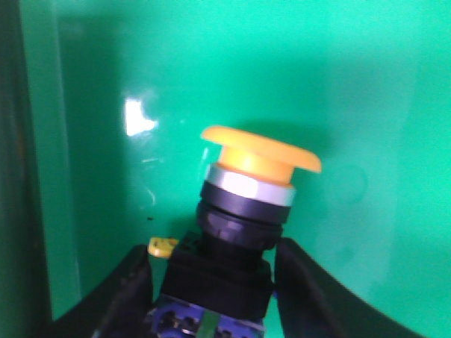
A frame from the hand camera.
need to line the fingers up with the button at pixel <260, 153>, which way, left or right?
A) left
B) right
B
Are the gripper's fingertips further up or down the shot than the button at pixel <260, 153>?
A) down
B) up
A
